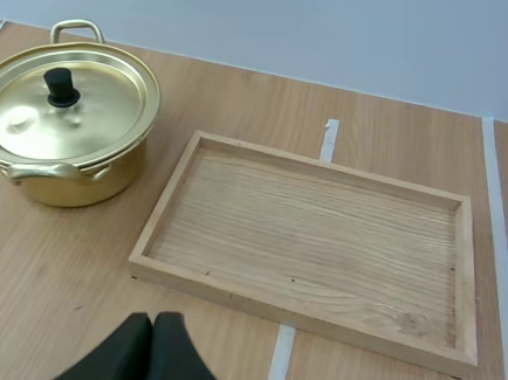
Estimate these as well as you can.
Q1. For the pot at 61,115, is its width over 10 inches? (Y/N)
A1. N

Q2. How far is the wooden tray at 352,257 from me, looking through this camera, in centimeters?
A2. 37.8 centimeters

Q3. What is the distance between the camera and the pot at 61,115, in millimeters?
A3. 382 millimeters

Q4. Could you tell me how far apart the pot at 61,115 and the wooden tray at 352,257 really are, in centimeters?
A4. 27.2 centimeters

